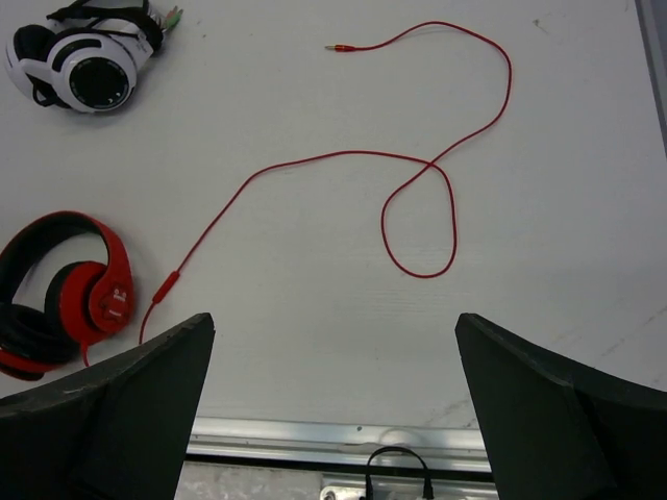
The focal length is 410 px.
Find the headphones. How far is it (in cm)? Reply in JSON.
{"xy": [89, 302], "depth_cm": 41.0}
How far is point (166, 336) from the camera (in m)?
0.115
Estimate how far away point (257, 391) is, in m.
0.421
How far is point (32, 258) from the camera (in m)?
0.502
